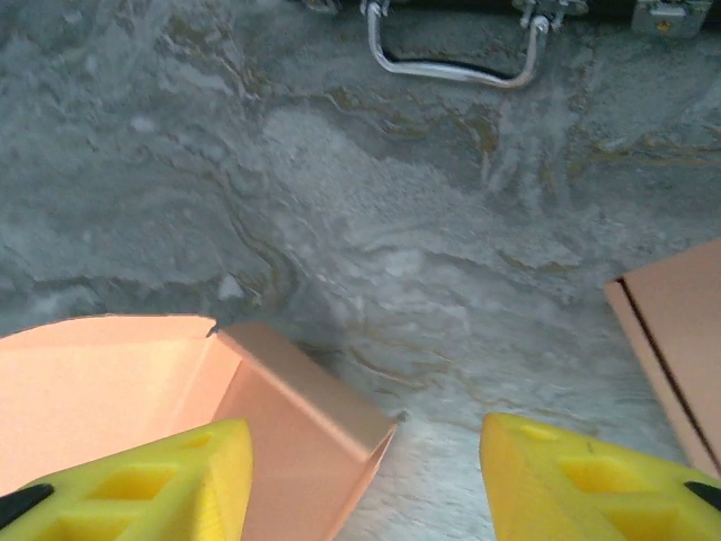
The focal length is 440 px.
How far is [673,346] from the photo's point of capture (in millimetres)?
163

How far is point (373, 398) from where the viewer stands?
26.0 cm

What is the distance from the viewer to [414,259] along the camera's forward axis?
257 millimetres

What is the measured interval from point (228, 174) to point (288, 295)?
10.9 cm

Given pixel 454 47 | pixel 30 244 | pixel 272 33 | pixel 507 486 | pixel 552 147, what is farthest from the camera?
pixel 30 244

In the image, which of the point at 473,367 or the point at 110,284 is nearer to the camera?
the point at 473,367

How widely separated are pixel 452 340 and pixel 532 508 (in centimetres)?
17.6

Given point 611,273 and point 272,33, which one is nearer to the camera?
point 611,273

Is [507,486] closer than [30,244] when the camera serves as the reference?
Yes

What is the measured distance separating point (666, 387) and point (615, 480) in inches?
4.67

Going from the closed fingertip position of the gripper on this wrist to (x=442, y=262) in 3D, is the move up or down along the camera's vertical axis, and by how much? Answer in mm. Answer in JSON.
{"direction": "up", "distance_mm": 40}

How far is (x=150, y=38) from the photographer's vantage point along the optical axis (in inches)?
15.16

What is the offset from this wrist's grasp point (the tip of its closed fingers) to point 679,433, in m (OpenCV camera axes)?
(0.117, 0.025, 0.068)

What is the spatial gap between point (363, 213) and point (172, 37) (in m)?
0.250

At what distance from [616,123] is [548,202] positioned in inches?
1.95

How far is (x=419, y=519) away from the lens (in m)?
0.240

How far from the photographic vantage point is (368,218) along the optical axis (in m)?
0.273

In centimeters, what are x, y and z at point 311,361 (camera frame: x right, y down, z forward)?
(-2.9, 5.2, 25.3)

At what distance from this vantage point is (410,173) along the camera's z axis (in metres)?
0.264

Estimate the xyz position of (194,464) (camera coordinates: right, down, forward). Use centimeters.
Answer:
(-2.7, 3.1, 7.0)

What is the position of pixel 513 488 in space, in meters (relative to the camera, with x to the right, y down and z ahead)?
(0.026, 0.038, 0.076)

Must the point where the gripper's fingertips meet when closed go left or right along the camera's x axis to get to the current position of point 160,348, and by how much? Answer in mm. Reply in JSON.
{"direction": "left", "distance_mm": 97}

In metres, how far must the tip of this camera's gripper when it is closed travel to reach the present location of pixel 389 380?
0.166

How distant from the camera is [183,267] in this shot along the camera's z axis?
0.339 meters

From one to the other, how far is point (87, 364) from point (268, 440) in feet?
0.407

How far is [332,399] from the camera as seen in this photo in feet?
0.747

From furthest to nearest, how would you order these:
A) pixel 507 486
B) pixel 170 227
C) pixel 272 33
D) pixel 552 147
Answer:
pixel 170 227, pixel 272 33, pixel 552 147, pixel 507 486
